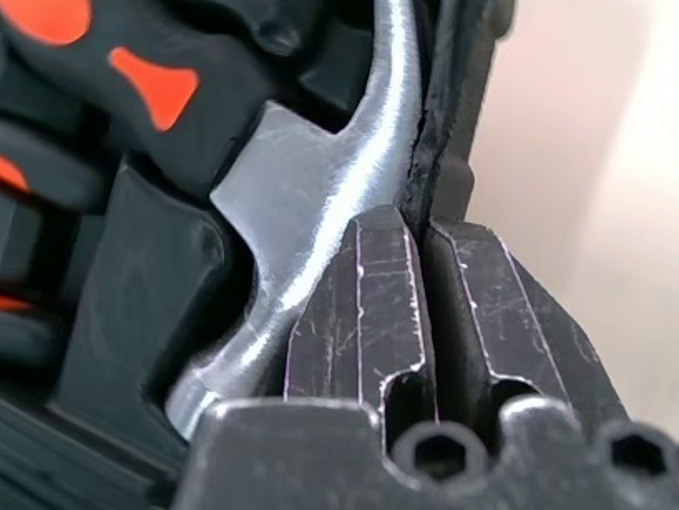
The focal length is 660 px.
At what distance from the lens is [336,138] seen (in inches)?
4.33

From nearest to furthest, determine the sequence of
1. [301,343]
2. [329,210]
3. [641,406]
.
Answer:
1. [301,343]
2. [329,210]
3. [641,406]

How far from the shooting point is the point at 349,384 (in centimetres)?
6.3

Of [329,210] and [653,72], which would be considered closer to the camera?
[329,210]

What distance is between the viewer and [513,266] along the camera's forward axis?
78 mm

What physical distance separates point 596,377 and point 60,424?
0.107 meters

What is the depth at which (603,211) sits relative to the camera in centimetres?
14.9

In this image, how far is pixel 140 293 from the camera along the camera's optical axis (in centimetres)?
12.4

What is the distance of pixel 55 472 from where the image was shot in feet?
0.432

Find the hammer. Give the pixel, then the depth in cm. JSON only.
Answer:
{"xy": [324, 200], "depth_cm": 11.0}

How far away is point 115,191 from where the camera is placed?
12.9 centimetres

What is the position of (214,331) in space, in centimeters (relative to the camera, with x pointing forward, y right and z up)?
(12.3, -2.3, -1.4)

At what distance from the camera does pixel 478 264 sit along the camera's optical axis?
78 millimetres

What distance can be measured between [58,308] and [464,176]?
0.298 ft

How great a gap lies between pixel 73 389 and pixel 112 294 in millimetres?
22

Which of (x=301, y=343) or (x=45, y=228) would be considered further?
(x=45, y=228)

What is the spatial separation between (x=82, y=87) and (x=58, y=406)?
0.064 meters

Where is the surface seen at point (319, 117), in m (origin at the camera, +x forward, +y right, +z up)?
(0.119, -0.004, 0.025)
